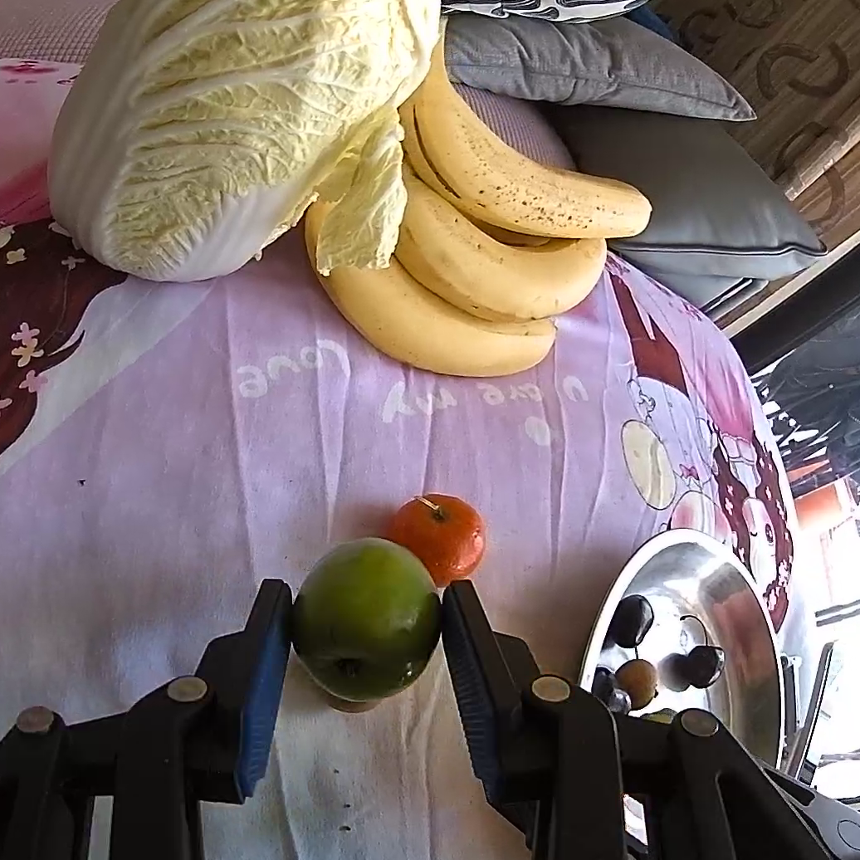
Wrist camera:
I need the image direction: is the pale cabbage at <246, 79> up or down from the round green fruit at <366, 607> in this shot? up
Destination is the steel bowl at <698, 588>. Moving the pale cabbage at <246, 79> there: closer to the camera or farther from the camera? farther
Down or up in the picture: which way must the steel bowl at <698, 588> go to end up at the pale cabbage at <246, 79>? up
Given that the round green fruit at <366, 607> won't move, must the steel bowl at <698, 588> go left or right to reach it? left
The round green fruit at <366, 607> is fixed in place. Closer to the camera or farther from it: which way does the steel bowl at <698, 588> have to go to reach it? closer
